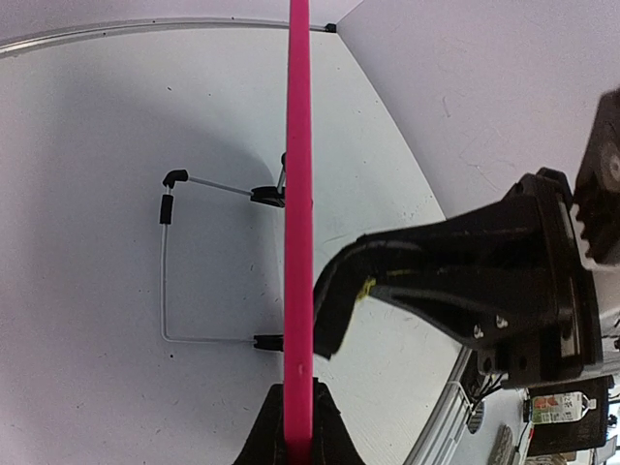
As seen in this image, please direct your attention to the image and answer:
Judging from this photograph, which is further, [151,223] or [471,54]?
[471,54]

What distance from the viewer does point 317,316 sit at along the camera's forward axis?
0.387 feet

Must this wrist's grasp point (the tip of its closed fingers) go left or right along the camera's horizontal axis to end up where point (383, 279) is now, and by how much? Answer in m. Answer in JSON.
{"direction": "right", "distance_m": 0.032}

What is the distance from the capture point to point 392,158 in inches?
24.02

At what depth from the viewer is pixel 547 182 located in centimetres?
13.2

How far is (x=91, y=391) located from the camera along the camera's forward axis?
0.678 feet

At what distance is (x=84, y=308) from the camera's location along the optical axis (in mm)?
226

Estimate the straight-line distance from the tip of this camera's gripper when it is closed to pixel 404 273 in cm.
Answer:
6.2

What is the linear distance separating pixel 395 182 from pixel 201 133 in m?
0.372

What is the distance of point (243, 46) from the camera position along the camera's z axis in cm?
44.6

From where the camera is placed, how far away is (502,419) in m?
0.616

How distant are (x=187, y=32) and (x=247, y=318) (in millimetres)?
380

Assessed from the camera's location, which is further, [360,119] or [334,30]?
[334,30]

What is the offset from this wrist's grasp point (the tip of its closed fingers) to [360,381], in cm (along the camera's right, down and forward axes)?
(7.6, 14.8, 29.8)

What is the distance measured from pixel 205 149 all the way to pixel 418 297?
29.4 cm

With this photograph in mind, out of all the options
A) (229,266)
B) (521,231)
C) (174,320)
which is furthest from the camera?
(229,266)

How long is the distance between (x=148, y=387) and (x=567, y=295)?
0.297m

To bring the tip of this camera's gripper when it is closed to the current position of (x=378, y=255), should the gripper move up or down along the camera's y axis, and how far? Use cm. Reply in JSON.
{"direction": "up", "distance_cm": 4.0}

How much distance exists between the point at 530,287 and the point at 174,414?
28.1 centimetres

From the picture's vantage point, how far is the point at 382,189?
21.62 inches

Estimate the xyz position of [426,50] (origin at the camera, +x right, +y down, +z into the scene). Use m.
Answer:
(0.260, -0.365, 0.587)

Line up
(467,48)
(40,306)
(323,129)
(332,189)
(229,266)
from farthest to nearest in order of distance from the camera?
(467,48) > (323,129) > (332,189) > (229,266) > (40,306)

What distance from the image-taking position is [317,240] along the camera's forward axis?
0.417 meters

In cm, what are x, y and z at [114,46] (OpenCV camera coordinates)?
(-22.2, -21.4, 30.8)

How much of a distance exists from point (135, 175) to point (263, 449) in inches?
11.55

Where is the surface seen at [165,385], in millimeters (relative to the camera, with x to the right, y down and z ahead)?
(-119, 138, 249)

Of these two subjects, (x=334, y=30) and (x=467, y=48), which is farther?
(x=334, y=30)
